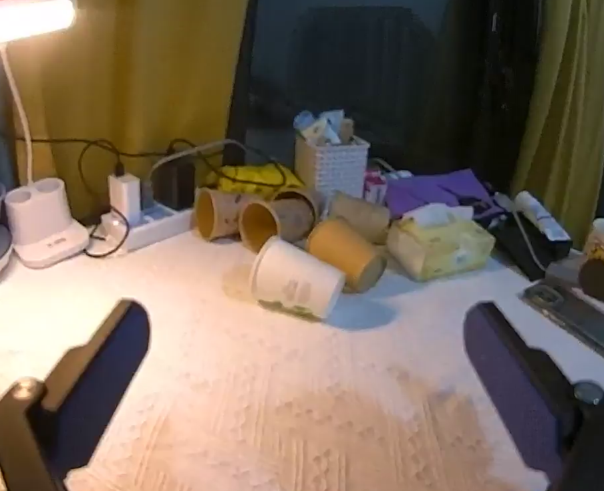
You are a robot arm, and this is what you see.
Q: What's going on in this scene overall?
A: A robot gripper's two dark fingers reach over a table with a pale patterned cloth, where several paper cups lie on their sides. Behind them are a power strip with cables, a small woven basket, a tissue pack and other clutter. A lit lamp stands on the left, and curtains hang on both sides of a dark window.
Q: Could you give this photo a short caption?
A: Paper cups lie tipped over on a lamplit table in front of a curtained window.
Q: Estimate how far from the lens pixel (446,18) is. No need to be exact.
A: 103 cm
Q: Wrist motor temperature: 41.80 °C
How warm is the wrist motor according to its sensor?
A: The wrist motor reads 41.80 °C.
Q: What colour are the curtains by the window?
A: The curtains are a mustard yellow.
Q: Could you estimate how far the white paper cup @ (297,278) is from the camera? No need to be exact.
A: 40 cm
